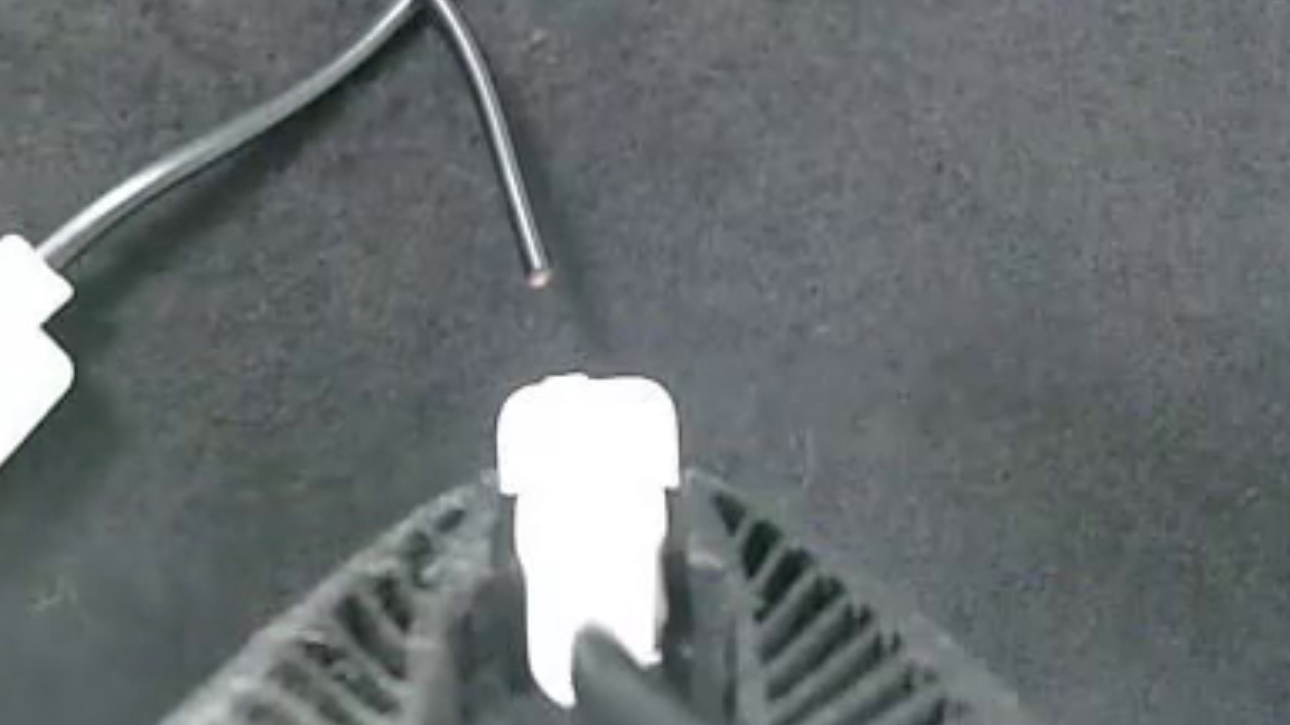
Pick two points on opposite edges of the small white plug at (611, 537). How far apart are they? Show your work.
Actual size ≈ 1.2 cm
Edge pixels: (517, 544), (664, 534)
Size in pixels = sqrt((664 - 517)^2 + (544 - 534)^2) = 147 px
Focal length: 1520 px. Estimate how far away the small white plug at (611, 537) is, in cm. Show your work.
Depth = focal length * actual size / size in pixels = 1520 * 1.2 / 147 = 12.4 cm
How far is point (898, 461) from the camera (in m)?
0.21
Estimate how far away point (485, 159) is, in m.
0.22
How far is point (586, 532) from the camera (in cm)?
12.4
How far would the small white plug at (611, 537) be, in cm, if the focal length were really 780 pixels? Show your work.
Depth = focal length * actual size / size in pixels = 780 * 1.2 / 147 = 6.4 cm
